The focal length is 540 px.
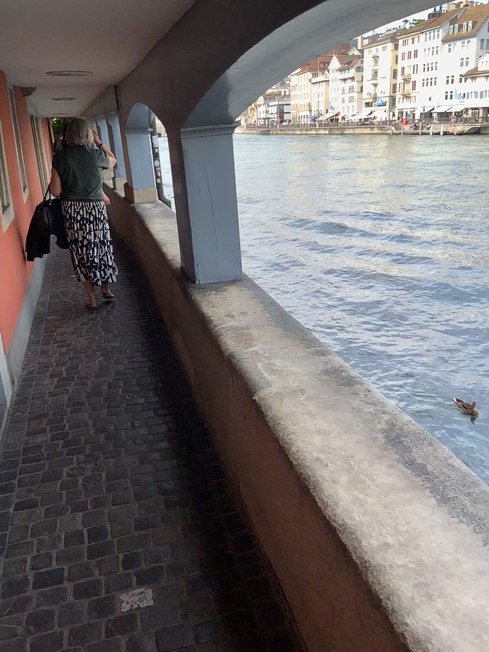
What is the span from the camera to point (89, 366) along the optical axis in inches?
145

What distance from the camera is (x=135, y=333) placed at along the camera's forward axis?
4.28 m

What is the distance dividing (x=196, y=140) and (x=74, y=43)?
2.91ft

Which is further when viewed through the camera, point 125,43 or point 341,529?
point 125,43

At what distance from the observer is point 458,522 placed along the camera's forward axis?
1.23 m

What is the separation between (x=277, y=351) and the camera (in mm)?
2193

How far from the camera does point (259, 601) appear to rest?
5.88ft

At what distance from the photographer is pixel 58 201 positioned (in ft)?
15.3

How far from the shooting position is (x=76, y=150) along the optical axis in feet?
14.9

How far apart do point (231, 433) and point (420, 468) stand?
3.08ft

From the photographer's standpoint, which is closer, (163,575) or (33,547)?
(163,575)

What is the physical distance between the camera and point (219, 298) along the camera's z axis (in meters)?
2.87

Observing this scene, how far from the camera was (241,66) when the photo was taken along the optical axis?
1840 mm

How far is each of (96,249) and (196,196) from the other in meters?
2.06

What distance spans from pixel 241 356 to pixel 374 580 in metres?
1.18

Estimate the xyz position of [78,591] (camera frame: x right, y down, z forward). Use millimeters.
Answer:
(-562, 930, 1856)

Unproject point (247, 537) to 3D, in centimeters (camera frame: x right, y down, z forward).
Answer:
(1, 83, 207)

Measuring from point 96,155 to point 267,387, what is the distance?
11.3ft

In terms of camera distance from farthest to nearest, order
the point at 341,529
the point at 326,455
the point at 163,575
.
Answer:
the point at 163,575
the point at 326,455
the point at 341,529

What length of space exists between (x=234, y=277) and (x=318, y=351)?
3.64 feet

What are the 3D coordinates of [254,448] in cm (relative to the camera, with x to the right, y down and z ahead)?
(4, 45, 190)

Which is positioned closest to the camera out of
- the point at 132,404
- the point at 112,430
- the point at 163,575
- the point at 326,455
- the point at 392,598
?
the point at 392,598

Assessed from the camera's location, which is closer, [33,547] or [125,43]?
[33,547]
